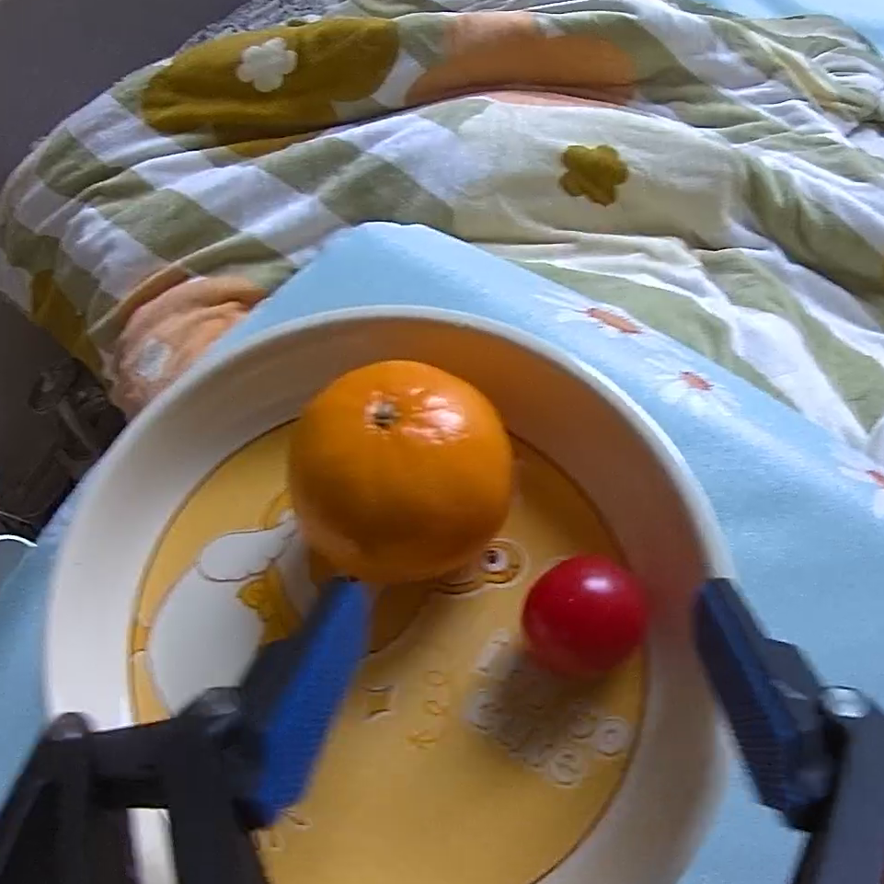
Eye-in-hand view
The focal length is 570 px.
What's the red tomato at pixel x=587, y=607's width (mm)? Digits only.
29
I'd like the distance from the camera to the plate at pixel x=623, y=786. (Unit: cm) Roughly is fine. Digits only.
12
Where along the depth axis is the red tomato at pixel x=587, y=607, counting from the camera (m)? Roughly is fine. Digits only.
0.12
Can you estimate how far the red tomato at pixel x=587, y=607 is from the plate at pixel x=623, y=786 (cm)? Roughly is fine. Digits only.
5
